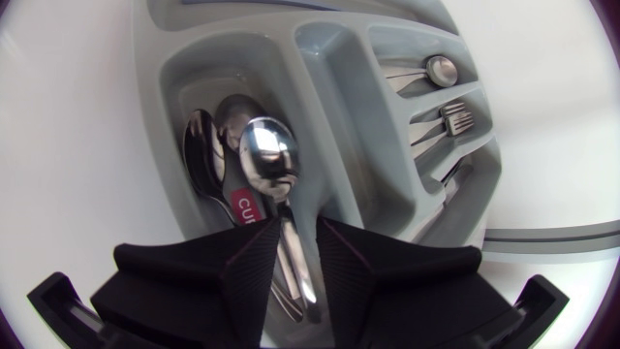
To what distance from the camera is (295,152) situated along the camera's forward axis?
0.329 ft

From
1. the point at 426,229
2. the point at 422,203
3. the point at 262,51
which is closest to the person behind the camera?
the point at 262,51

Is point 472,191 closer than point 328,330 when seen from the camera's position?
No

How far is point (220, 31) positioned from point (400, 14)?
27.1cm

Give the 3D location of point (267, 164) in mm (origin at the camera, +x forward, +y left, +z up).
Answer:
(96, 15, 0)

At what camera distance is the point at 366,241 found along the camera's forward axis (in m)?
0.062

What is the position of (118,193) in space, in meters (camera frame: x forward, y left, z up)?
(0.086, 0.097, -0.016)

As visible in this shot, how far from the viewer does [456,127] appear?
0.226m

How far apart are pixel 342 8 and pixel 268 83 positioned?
147 mm

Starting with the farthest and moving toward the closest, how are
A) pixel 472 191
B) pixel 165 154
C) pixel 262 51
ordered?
pixel 472 191
pixel 262 51
pixel 165 154

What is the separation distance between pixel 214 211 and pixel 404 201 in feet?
0.347

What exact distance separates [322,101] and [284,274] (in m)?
0.105

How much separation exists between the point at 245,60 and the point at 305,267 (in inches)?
4.58

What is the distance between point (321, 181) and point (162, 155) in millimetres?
69

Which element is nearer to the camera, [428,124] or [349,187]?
[349,187]

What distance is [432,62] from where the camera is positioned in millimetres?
214

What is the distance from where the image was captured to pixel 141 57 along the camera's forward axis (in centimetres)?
7.1

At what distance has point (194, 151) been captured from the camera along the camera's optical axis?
0.299ft

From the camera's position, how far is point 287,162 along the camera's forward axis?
99mm

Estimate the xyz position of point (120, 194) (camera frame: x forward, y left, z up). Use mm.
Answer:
(87, 96, -16)

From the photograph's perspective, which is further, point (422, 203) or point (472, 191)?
point (472, 191)

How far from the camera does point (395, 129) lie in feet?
0.376

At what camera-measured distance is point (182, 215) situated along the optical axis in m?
0.078
